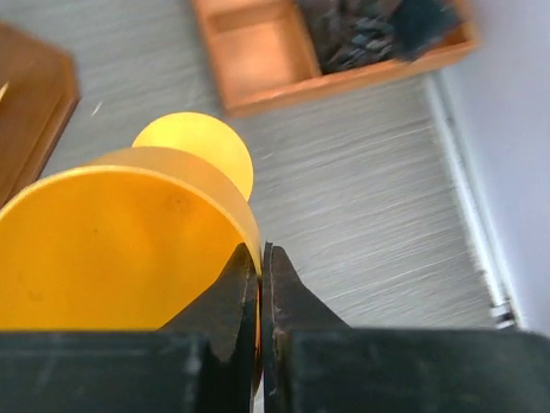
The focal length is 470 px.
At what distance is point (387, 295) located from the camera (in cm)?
47.3

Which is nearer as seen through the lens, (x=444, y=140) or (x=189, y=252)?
(x=189, y=252)

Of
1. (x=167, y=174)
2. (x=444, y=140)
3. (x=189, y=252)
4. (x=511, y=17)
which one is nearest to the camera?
(x=167, y=174)

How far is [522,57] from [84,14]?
42.3 centimetres

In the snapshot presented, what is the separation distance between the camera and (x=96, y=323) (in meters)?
0.156

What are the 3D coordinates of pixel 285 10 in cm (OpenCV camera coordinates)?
(1.0, -19.4, 45.4)

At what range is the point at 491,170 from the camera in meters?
0.512

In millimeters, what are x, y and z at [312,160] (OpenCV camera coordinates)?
(38, -47, 473)

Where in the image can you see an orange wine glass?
(96, 253)

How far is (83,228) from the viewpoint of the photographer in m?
0.153

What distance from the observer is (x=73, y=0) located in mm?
447

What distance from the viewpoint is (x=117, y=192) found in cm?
15.8

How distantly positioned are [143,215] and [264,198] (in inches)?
11.60

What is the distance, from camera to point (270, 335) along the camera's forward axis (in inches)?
3.13

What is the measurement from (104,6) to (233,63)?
0.139 meters

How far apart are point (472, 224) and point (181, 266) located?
404 millimetres

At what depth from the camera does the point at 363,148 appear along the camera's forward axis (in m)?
0.483
